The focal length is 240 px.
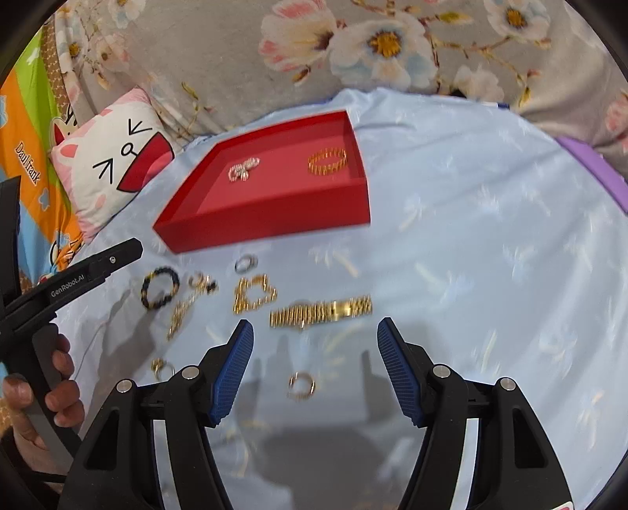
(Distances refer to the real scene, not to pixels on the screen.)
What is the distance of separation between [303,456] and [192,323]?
0.148 metres

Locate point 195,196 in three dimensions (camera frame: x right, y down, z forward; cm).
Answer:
(-17.9, -10.1, 32.2)

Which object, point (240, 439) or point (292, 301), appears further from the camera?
point (292, 301)

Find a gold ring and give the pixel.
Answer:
(301, 385)

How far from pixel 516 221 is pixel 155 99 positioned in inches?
34.12

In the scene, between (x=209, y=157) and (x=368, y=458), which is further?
(x=209, y=157)

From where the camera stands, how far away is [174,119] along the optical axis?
53.0 centimetres

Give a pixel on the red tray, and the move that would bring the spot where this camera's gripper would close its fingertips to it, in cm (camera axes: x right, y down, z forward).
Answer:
(271, 216), offset (-4.2, -8.1, 9.2)

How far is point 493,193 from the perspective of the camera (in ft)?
0.695

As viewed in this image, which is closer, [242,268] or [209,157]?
[242,268]

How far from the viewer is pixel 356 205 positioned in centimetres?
20.9

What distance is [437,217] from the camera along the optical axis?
0.212 meters

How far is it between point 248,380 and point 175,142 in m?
0.673

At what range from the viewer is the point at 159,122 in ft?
1.673

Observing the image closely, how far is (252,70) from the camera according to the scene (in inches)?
16.12

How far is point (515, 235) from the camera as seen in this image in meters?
0.175

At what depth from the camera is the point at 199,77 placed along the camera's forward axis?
0.413m

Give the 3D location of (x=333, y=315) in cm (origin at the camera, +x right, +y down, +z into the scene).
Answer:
(1.3, 3.7, 17.4)

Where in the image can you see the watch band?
[320, 311]

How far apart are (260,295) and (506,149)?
41.4 centimetres
